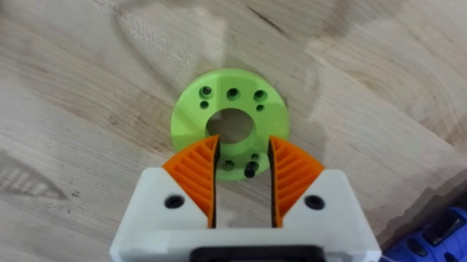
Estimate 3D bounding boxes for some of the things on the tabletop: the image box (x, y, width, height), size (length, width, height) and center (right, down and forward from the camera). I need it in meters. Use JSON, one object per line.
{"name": "green plastic ring", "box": [171, 68, 119, 112], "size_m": [0.080, 0.078, 0.021], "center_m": [-0.002, -0.008, 0.198]}

